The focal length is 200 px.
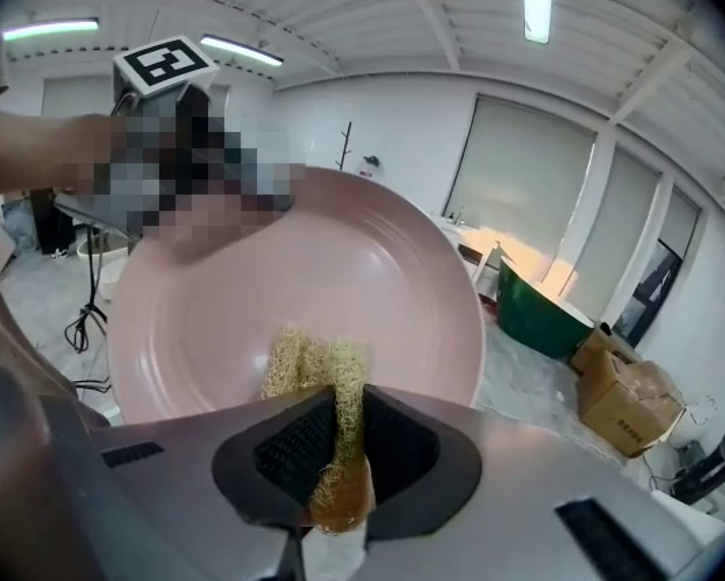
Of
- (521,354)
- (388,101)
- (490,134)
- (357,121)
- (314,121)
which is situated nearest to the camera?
(521,354)

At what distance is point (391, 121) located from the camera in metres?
2.408

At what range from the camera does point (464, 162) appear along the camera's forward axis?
2235 millimetres

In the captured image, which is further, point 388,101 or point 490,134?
point 388,101

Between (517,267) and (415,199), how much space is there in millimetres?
1602

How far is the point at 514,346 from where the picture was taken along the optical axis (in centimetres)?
176.4

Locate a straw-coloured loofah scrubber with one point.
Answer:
(316, 372)

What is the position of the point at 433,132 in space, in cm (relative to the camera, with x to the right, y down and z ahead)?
(94.1, -204.7, 221.6)

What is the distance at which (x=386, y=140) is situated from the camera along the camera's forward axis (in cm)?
253.5

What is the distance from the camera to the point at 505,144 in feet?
6.236

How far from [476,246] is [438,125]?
1.684 meters

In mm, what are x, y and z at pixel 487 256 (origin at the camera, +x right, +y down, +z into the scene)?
(1297, -347, 1941)

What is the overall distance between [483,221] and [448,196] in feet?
1.805

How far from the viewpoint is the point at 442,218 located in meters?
2.432

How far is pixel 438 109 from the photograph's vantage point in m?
2.063

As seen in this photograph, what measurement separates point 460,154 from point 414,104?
0.970 m

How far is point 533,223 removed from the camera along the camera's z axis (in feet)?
6.609

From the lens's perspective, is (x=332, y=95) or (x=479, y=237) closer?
(x=479, y=237)
